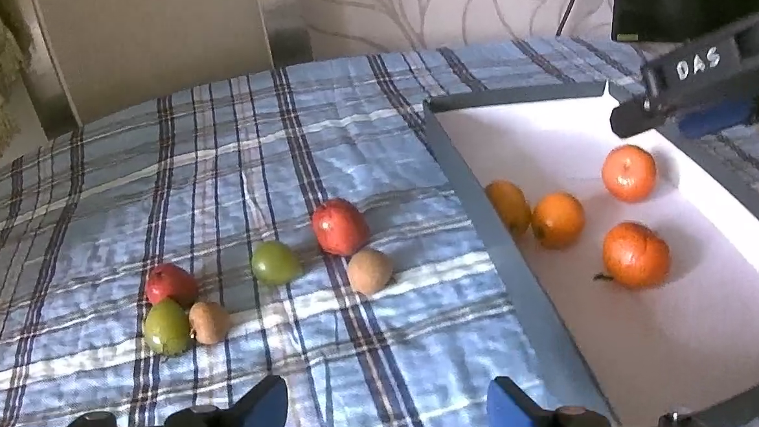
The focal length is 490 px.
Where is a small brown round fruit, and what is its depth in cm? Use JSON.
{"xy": [369, 271], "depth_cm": 26.4}
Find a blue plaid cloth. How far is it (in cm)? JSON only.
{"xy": [27, 338], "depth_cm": 27.0}
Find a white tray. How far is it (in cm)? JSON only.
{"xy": [739, 312], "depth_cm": 22.1}
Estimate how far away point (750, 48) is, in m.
0.12
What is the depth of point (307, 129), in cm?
42.9
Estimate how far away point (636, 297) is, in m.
0.24
